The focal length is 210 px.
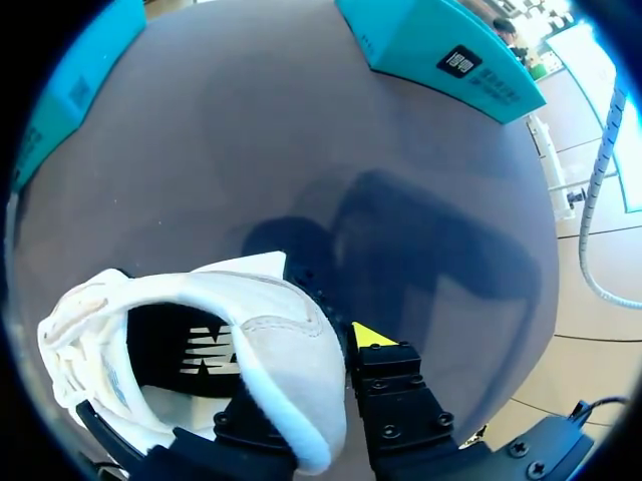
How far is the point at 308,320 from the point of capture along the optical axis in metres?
0.073

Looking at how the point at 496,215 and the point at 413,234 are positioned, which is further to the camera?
the point at 496,215

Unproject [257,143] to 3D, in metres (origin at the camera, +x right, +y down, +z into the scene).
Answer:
(-0.064, -0.085, 0.151)

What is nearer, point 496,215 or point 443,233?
point 443,233

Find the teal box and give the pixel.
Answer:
[441,51]

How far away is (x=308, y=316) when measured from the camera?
0.246 feet

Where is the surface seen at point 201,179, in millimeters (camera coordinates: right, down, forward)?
(-105, -52, 136)

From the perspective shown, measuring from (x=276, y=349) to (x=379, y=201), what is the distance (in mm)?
153

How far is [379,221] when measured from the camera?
0.586 feet

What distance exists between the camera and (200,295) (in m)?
0.063

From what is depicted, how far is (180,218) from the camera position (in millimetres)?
129

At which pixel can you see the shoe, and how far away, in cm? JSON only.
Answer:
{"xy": [286, 376], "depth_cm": 5.3}

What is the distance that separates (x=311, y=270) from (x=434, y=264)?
0.405ft

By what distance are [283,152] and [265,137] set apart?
0.022 meters

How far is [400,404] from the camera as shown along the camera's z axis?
0.187 ft

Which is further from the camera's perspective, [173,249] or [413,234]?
[413,234]

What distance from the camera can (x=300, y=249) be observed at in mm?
157

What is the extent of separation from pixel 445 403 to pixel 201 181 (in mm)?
370

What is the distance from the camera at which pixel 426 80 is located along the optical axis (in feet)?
0.688
